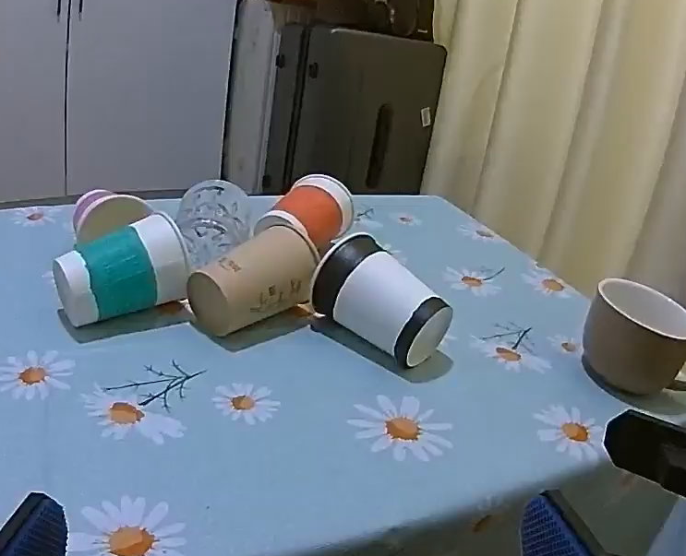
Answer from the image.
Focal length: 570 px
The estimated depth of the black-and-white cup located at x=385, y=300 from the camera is 40.6 cm.
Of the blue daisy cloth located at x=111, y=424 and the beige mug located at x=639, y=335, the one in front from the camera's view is the blue daisy cloth.
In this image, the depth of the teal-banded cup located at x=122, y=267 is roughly 38.4 cm.
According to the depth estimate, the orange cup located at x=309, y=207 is 53.6 cm from the camera.
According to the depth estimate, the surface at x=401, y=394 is 38.8 cm from the camera.
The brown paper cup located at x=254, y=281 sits 40.3 cm from the camera.
